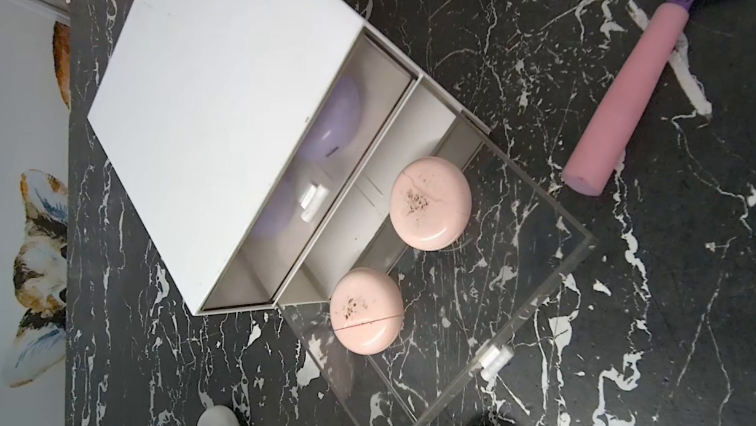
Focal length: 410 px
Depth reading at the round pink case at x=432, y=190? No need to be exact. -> Roughly 23 cm.
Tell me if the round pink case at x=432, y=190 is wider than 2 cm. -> Yes
